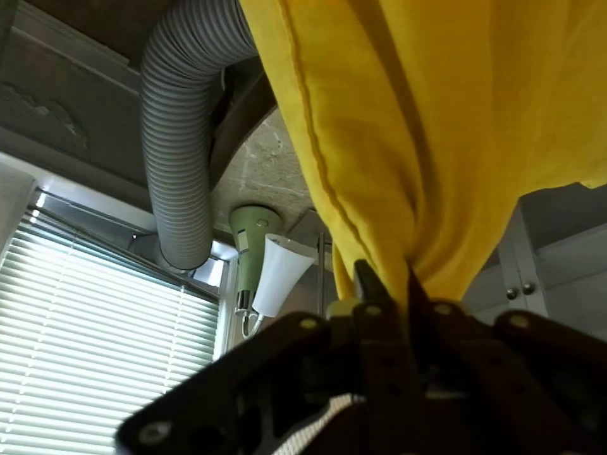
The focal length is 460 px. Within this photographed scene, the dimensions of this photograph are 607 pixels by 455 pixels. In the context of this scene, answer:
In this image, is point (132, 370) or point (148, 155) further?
point (132, 370)

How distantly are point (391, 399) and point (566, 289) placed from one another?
1838mm

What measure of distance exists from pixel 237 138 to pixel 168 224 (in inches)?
9.86

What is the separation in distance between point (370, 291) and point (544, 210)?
5.444 feet

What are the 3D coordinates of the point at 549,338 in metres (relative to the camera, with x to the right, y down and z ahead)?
(0.060, 0.027, 0.113)

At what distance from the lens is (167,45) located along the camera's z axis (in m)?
0.750

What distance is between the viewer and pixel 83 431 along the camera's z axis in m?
1.025

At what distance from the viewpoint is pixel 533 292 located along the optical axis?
143.6 cm

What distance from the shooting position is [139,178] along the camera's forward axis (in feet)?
4.393

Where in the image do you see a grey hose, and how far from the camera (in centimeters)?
[177, 133], 86.6 centimeters

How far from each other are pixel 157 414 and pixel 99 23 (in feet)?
5.246

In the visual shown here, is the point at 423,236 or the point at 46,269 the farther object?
the point at 46,269

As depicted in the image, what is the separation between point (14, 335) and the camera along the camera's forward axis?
101.7 centimetres

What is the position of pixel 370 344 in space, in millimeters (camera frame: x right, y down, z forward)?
(15, 26, 104)

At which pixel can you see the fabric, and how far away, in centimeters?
[451,114], 15.6 centimeters

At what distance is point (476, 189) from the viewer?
0.157 meters

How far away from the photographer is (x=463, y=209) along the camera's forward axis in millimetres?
156

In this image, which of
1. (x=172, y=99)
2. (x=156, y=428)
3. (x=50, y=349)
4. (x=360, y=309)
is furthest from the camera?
(x=50, y=349)

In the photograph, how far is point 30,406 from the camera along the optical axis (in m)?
0.980
